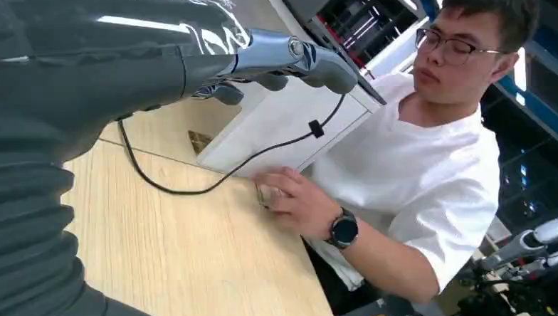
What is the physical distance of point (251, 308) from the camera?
37.8 cm

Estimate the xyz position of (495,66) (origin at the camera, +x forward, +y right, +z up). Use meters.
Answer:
(0.518, 0.374, 0.158)

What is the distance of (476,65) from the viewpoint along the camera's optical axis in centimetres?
51.8

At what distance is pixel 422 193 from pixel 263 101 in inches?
15.64

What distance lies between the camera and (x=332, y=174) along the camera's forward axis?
71.9 cm

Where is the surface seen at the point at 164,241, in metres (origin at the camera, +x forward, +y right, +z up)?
(0.343, -0.129, -0.094)

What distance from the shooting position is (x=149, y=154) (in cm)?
40.8

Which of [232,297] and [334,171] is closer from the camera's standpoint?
[232,297]

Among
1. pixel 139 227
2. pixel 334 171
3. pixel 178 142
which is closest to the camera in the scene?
pixel 139 227

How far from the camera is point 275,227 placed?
20.54 inches

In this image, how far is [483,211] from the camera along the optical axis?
0.56m

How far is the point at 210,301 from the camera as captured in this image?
0.34m

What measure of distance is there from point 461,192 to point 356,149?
22.4cm

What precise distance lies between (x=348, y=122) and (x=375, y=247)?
214mm

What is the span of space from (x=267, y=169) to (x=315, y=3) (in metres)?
0.28

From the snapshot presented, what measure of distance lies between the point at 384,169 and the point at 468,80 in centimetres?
23.0

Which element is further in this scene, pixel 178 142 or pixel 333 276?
pixel 333 276

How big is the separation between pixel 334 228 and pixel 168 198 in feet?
0.84

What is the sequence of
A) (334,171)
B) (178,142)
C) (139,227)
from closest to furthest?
(139,227), (178,142), (334,171)

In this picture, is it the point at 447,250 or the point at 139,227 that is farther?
the point at 447,250

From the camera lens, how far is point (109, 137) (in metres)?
0.38

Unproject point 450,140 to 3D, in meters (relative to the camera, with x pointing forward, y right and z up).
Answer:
(0.598, 0.340, 0.035)

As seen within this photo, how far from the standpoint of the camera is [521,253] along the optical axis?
59.52 inches
